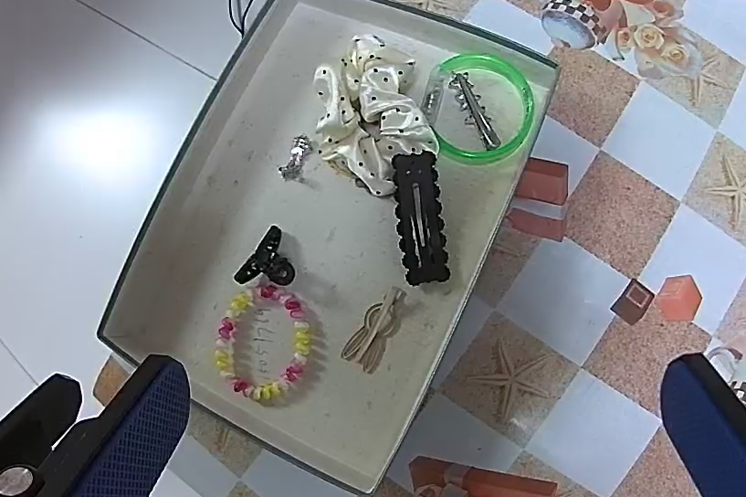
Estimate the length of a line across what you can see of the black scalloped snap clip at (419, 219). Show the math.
Physical size ≈ 7.9 cm
Endpoints: (411, 154), (427, 282)
Apparent size = √((427 - 411)² + (282 - 154)²) = 129 px
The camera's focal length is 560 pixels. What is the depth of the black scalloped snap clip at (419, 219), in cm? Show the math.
Depth = focal length × physical size / apparent size = 560 × 7.9 / 129 = 34.3 cm
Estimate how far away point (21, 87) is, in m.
1.11
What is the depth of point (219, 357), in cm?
33.8
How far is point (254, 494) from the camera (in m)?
0.32
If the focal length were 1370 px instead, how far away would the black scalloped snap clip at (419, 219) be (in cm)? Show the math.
Depth = focal length × physical size / apparent size = 1370 × 7.9 / 129 = 83.9 cm
